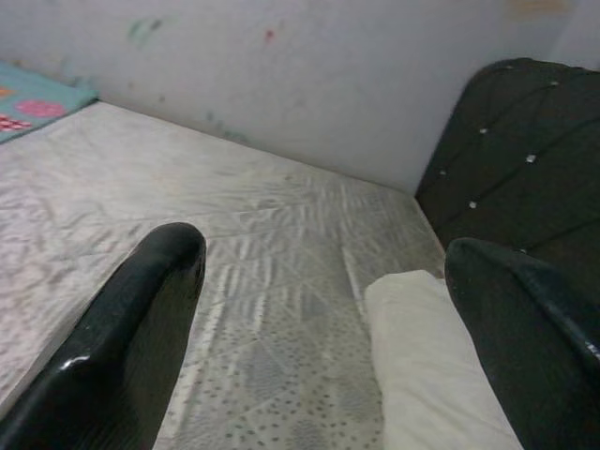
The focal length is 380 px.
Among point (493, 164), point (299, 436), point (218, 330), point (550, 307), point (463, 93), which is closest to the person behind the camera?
point (550, 307)

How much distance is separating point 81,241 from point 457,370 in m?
0.664

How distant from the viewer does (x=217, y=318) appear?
64.0 centimetres

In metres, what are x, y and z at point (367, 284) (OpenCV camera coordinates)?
(0.143, 0.137, 0.869)

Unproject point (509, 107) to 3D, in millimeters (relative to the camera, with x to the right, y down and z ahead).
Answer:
(538, -307, 1003)

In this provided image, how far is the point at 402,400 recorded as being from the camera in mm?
499

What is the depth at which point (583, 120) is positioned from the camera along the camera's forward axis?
767 mm

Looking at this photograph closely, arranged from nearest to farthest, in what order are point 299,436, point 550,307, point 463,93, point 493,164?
point 550,307
point 299,436
point 493,164
point 463,93

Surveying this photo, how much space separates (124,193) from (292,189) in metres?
0.491

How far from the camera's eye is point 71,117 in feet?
3.803

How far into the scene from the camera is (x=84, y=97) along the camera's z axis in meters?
1.292

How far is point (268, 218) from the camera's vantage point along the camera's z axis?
984 millimetres

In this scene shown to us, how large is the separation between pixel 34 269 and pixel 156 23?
99.9cm

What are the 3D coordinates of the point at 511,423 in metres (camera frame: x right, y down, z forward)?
(0.041, 0.040, 0.076)

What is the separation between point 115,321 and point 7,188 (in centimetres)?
91.7

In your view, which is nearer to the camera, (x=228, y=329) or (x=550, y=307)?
(x=550, y=307)

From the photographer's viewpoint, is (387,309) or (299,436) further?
(387,309)

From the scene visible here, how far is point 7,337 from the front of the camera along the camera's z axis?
19.65 inches

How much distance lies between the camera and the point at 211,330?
61.2 cm

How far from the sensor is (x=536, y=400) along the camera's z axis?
0.224 ft

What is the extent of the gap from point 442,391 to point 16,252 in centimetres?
68.9

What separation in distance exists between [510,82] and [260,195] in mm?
765

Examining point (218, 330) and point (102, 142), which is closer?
point (218, 330)
